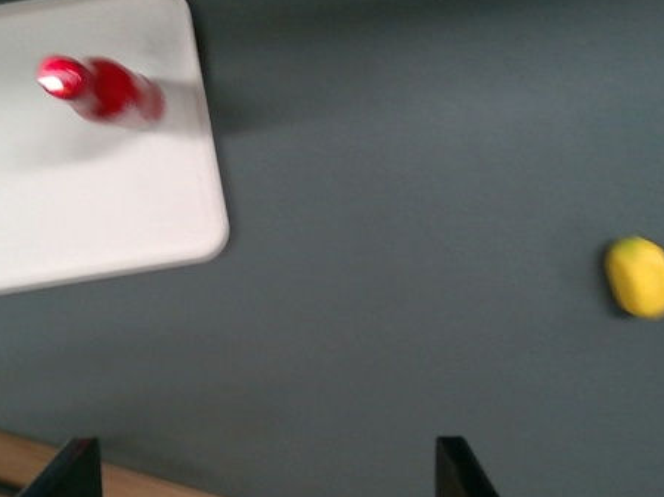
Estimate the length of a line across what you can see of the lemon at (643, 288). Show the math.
Physical span ~ 8.1 cm
Edges: (630, 237), (651, 318)
Apparent span = sqrt((651 - 630)**2 + (318 - 237)**2) = 84 px
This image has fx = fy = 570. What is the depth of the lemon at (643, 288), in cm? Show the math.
Distance = focal length * physical span / apparent span = 570 * 8.1 / 84 = 55.0 cm
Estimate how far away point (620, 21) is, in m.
0.545
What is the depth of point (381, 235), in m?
0.574
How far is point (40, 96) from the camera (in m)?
0.551
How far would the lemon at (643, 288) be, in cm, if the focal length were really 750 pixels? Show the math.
Distance = focal length * physical span / apparent span = 750 * 8.1 / 84 = 72.3 cm
